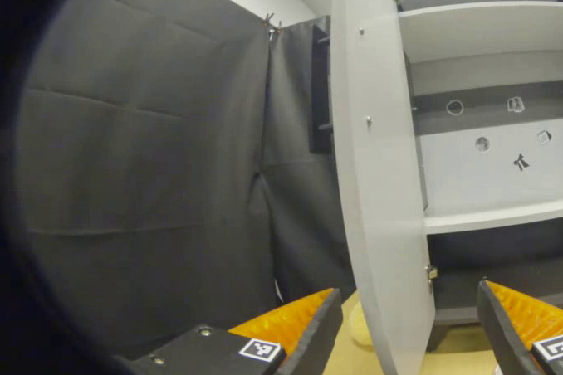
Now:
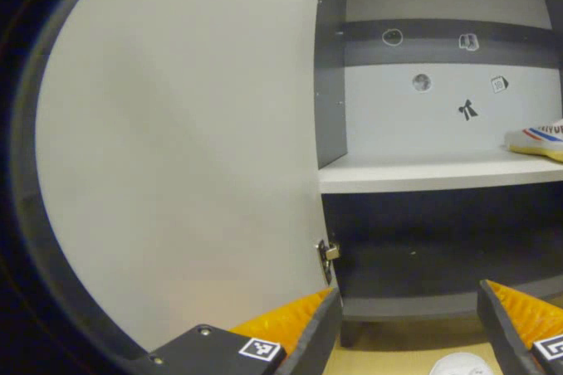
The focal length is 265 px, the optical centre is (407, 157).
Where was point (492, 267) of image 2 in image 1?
[548, 281]
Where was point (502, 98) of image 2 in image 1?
[548, 149]
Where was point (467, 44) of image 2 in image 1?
[515, 106]
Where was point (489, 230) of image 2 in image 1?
[547, 256]
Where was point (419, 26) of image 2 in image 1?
[475, 95]
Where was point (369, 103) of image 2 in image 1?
[444, 163]
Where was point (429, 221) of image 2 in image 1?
[499, 253]
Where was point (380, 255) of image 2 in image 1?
[462, 280]
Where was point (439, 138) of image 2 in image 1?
[502, 186]
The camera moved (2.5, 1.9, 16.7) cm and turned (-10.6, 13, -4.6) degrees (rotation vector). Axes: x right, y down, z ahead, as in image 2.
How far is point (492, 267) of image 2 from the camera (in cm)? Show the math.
In image 1: (548, 281)
Lens distortion: too large to triangulate
Depth ≈ 41.4 cm
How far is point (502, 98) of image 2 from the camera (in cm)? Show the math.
In image 1: (548, 149)
Lens distortion: too large to triangulate
Depth ≈ 60.1 cm
